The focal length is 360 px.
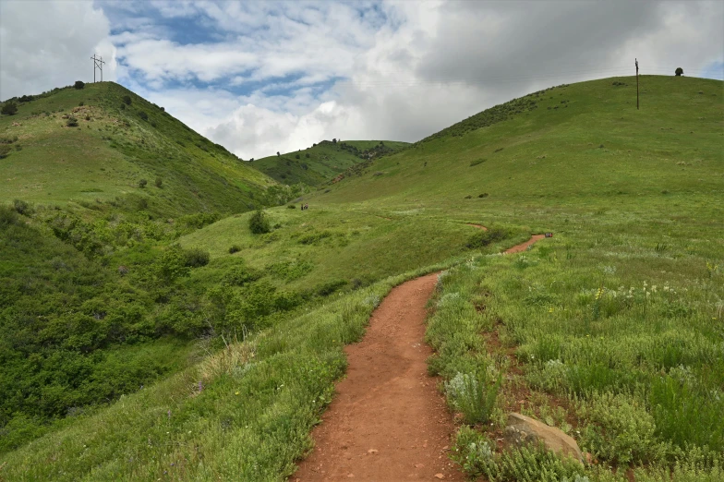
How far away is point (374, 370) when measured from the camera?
803 cm

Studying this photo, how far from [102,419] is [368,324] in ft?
25.6

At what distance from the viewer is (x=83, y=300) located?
1017 inches

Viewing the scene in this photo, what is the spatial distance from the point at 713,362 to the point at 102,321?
92.3 ft

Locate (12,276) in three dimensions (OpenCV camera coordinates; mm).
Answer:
(-23782, 2419, 24797)

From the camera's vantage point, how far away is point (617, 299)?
8672 millimetres

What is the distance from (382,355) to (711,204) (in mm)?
40625

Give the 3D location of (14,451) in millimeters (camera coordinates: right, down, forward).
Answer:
(-11947, 7219, 12523)

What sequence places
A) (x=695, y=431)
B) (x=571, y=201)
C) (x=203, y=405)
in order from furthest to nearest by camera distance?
1. (x=571, y=201)
2. (x=203, y=405)
3. (x=695, y=431)

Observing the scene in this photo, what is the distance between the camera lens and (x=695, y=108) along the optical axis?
255ft

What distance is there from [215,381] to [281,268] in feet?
81.8

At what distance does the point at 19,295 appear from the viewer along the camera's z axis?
2338cm

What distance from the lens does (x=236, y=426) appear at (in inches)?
238

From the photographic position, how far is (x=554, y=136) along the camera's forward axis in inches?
2872

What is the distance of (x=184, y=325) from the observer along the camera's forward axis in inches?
933

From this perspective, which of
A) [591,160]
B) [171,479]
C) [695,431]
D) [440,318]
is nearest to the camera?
[695,431]

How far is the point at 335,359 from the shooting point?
817cm

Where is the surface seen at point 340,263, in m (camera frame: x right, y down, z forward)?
(-1.78, 1.86, 29.91)

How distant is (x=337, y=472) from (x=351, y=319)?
6002 millimetres

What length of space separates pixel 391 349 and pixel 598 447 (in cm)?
511

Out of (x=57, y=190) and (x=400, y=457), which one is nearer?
(x=400, y=457)

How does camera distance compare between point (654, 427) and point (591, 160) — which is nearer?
point (654, 427)

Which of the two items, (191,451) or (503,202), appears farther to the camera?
(503,202)
